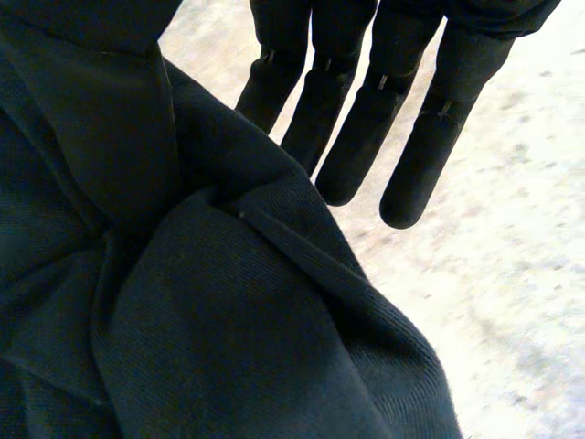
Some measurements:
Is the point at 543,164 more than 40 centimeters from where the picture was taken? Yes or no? yes
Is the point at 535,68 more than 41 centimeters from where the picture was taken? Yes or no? yes
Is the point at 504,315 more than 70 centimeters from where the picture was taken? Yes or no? no
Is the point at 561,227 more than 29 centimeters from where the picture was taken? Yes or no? yes
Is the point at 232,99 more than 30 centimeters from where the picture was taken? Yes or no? yes
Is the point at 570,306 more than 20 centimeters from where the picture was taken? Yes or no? yes
